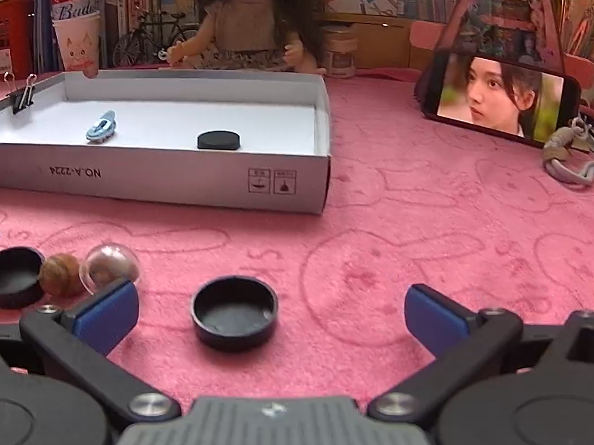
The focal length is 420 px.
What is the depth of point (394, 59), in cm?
61.3
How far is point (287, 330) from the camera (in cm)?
16.1
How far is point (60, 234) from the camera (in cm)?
21.2
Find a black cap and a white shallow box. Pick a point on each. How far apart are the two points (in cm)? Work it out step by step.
Black cap: pixel (234, 320), depth ≈ 15.9 cm
White shallow box: pixel (127, 179), depth ≈ 24.0 cm
Offset across the image ≈ 9.1 cm
Depth offset = 24.0 − 15.9 = 8.1 cm
Total distance = √(offset across the image² + depth offset²) = √(9.1² + 8.1²) = 12.2 cm
